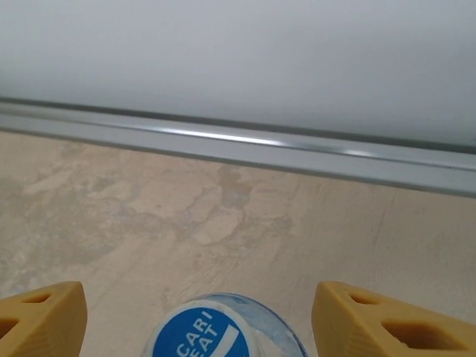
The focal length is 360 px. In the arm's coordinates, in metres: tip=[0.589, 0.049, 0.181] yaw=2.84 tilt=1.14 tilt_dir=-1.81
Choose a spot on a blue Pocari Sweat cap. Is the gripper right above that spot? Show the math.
Blue Pocari Sweat cap: at (199, 352)
Where the gripper would land: (202, 304)
Error right in the picture: about 0.000 m
Error up in the picture: about -0.013 m
Picture right, in the arm's axes = (cos(yaw), sin(yaw)) = (cos(2.84), sin(2.84)) = (-0.955, 0.297)
Picture up, in the arm's axes = (-sin(yaw), cos(yaw)) = (-0.297, -0.955)
Move = error right * picture right + error up * picture up = 0.000 * (-0.955, 0.297) + (-0.013) * (-0.297, -0.955) = (0.004, 0.012) m
Goal = tip + move = (0.589, 0.049) + (0.004, 0.012) = (0.593, 0.061) m
Distance to move = sqrt(0.004^2 + 0.012^2) = 0.013 m
Lined up (within 0.02 m)? 0.013 < 0.02, so yes
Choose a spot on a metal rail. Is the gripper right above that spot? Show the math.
Metal rail: at (208, 141)
Where the gripper would land: (202, 304)
Error right in the picture: about -0.015 m
Error up in the picture: about 0.205 m
Picture right, in the arm's axes = (cos(yaw), sin(yaw)) = (cos(2.84), sin(2.84)) = (-0.955, 0.297)
Picture up, in the arm's axes = (-sin(yaw), cos(yaw)) = (-0.297, -0.955)
Move = error right * picture right + error up * picture up = -0.015 * (-0.955, 0.297) + 0.205 * (-0.297, -0.955) = (-0.047, -0.200) m
Goal = tip + move = (0.589, 0.049) + (-0.047, -0.200) = (0.542, -0.151) m
Distance to move = sqrt((-0.047)^2 + (-0.200)^2) = 0.205 m
Lined up (within 0.02 m)? 0.205 >= 0.02, so no
